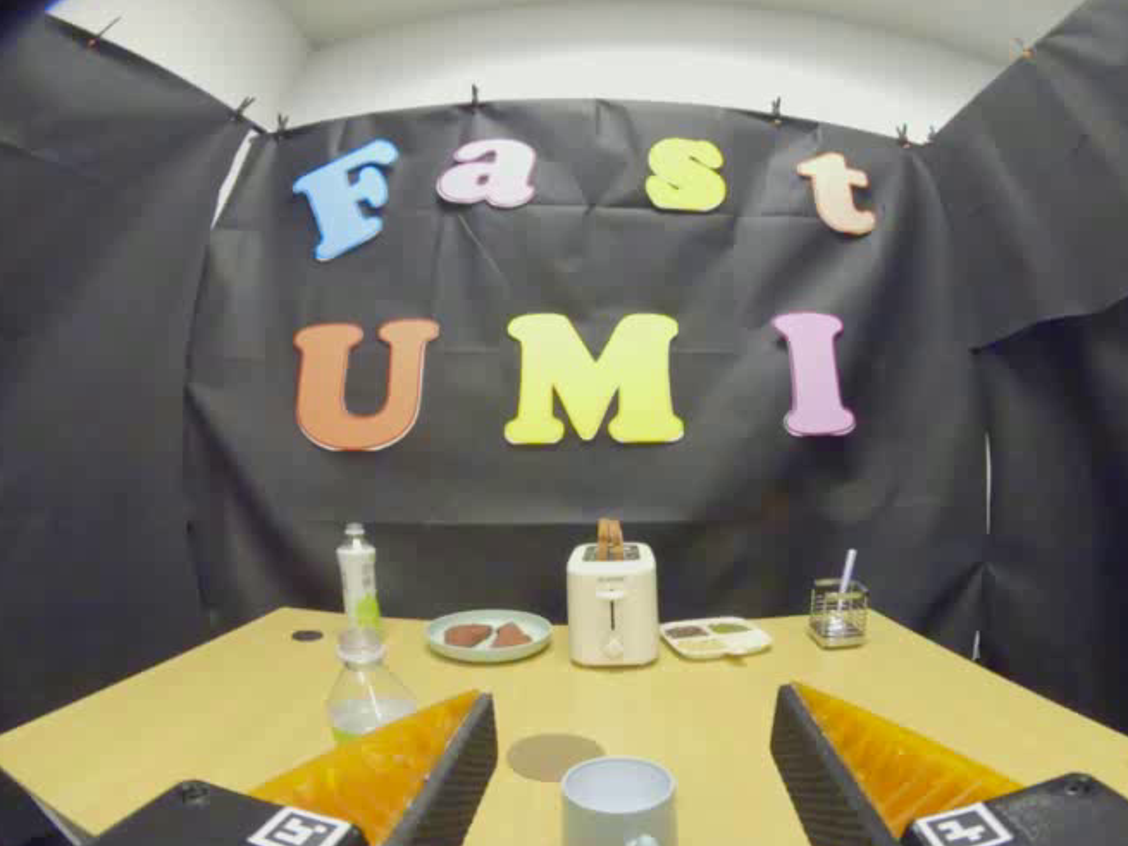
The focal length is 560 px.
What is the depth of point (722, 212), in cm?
112.0
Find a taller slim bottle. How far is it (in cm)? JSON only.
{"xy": [359, 578], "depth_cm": 77.3}
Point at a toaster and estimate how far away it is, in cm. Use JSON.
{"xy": [612, 603], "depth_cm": 73.5}
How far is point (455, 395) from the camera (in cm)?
104.2
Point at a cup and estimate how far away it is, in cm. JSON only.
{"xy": [617, 821], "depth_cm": 27.3}
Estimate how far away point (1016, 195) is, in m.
0.842
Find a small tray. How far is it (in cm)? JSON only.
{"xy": [715, 638], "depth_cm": 82.7}
